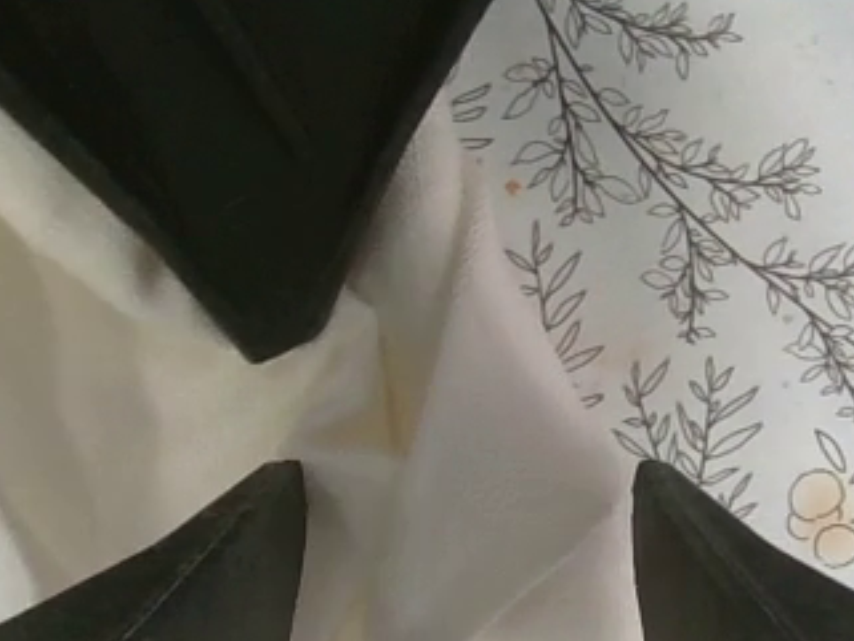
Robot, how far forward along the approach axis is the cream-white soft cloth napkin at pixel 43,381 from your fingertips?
17 millimetres

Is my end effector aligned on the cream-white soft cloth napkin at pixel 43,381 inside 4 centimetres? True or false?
false

